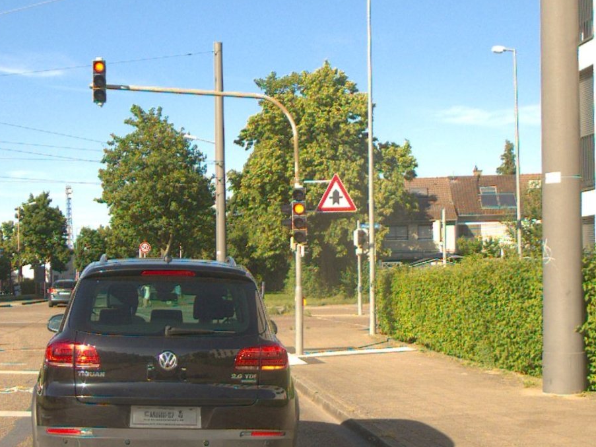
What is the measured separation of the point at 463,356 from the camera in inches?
748

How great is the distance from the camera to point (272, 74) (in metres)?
67.2

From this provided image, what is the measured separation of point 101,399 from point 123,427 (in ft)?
0.74

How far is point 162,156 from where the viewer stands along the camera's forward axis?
6820 cm

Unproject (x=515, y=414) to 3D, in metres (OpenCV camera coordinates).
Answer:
(2.27, 1.92, 11.40)

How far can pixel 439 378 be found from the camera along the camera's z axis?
50.6ft

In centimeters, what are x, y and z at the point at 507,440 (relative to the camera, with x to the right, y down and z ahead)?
(183, 182, 953)

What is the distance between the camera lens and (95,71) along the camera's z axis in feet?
69.8

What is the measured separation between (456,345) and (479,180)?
2453 inches

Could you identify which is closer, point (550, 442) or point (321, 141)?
point (550, 442)

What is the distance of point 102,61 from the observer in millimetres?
21326

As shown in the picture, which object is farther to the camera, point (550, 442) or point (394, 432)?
point (394, 432)

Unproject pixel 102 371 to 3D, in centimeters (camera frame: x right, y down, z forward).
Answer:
(-125, 90, 672)

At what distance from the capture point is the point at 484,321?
56.3 feet

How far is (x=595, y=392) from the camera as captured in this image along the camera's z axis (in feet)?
42.8

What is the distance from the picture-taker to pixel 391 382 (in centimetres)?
1517

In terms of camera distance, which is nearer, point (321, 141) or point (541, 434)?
point (541, 434)

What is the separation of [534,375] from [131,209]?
182 feet

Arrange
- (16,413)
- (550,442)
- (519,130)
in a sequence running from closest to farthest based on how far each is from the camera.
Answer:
(550,442) → (16,413) → (519,130)

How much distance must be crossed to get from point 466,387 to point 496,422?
3405 millimetres

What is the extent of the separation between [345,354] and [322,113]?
106 ft

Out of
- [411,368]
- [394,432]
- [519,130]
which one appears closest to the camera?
[394,432]

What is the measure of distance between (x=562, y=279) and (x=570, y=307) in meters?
0.33
